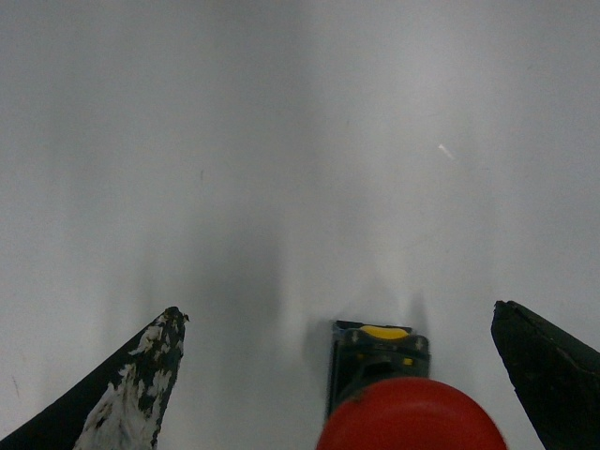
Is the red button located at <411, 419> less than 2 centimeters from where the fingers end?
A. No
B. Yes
A.
